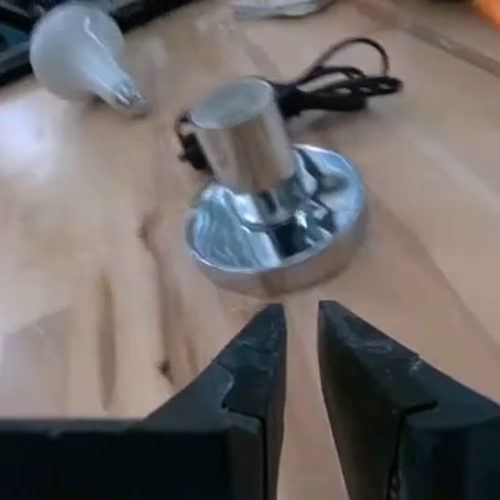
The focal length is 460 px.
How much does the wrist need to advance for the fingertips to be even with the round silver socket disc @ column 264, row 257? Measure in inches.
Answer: Around 4.2 inches
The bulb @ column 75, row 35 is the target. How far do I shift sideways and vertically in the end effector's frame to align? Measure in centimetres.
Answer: 18.6 centimetres left, then 9.7 centimetres up
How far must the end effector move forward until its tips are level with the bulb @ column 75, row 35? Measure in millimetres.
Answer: Around 369 millimetres
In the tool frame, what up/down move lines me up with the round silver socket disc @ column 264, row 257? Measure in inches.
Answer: 0.9 inches down
